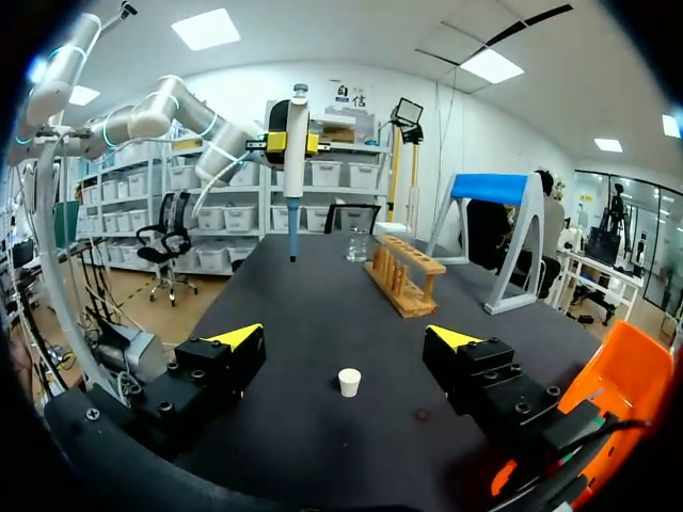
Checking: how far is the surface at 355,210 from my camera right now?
Roughly 2040 mm
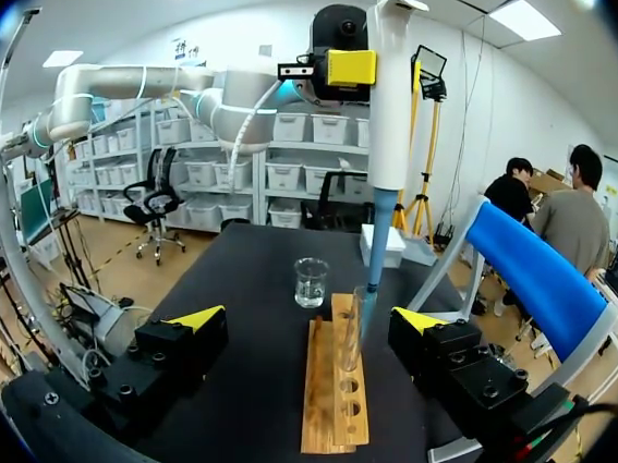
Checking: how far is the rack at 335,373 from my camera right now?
Roughly 231 mm
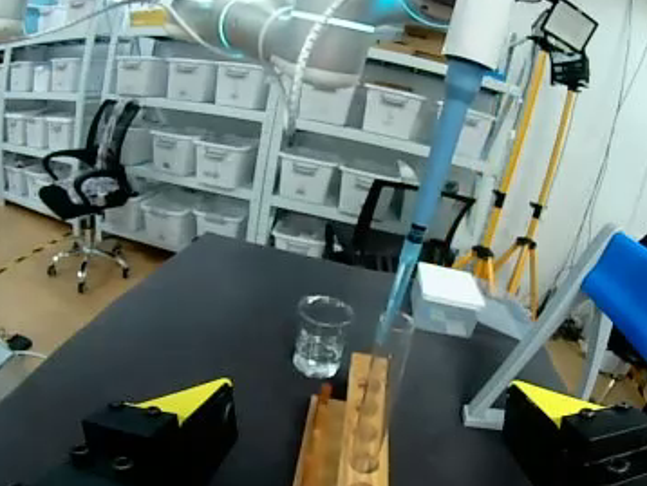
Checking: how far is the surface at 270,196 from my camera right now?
Roughly 1994 mm
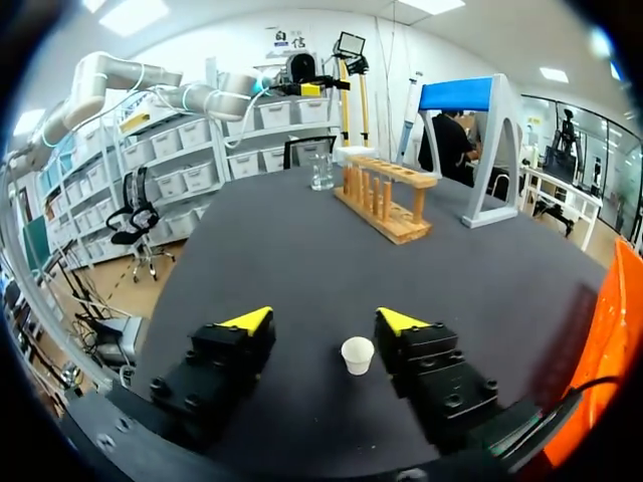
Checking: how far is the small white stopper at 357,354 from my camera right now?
Roughly 118 mm
